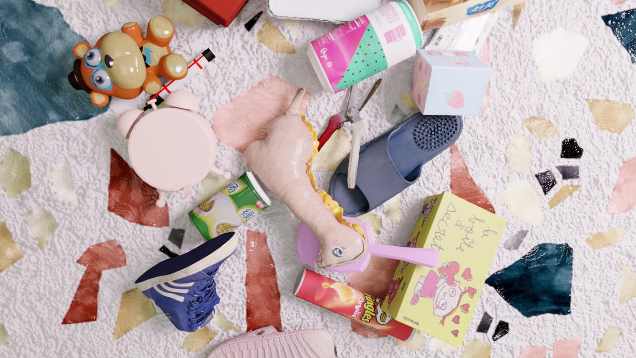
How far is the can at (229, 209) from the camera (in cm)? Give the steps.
Edges: (198, 230), (261, 186)
Real span across the line of sight ≈ 12.4 cm
Span in the image = sqrt((261 - 198)^2 + (230 - 186)^2) = 77 px
Focal length ≈ 460 px
Distance = focal length * real span / span in the image = 460 * 12.4 / 77 = 74.1 cm
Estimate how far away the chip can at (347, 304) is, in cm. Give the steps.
Edges: (296, 280), (414, 330)
Real span across the line of sight ≈ 22.0 cm
Span in the image = sqrt((414 - 296)^2 + (330 - 280)^2) = 128 px
Distance = focal length * real span / span in the image = 460 * 22.0 / 128 = 79.1 cm
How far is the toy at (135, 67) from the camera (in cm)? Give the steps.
Edges: (68, 75), (172, 37)
Real span across the line of sight ≈ 17.0 cm
Span in the image = sqrt((172 - 68)^2 + (75 - 37)^2) = 111 px
Distance = focal length * real span / span in the image = 460 * 17.0 / 111 = 70.5 cm
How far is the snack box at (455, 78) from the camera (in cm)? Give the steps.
Edges: (410, 81), (489, 81)
Real span across the line of sight ≈ 12.3 cm
Span in the image = 489 - 410 = 79 px
Distance = focal length * real span / span in the image = 460 * 12.3 / 79 = 71.6 cm
